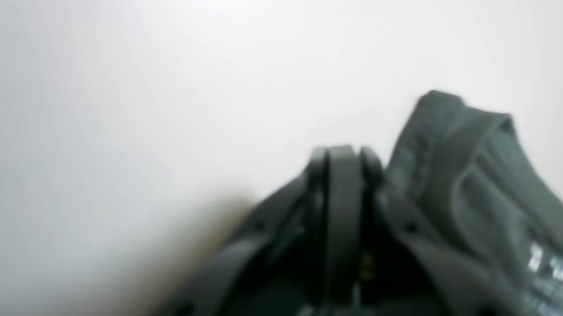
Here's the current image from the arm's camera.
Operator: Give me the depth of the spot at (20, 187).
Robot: Roughly 132 millimetres.
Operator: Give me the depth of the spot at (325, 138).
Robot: Roughly 166 millimetres.
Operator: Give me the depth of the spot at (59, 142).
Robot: Roughly 134 millimetres.
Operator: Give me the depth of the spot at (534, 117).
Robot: Roughly 212 millimetres.
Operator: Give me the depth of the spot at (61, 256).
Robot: Roughly 138 millimetres.
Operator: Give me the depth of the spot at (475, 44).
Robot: Roughly 188 millimetres.
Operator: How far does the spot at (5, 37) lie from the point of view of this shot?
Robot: Close to 125 millimetres.
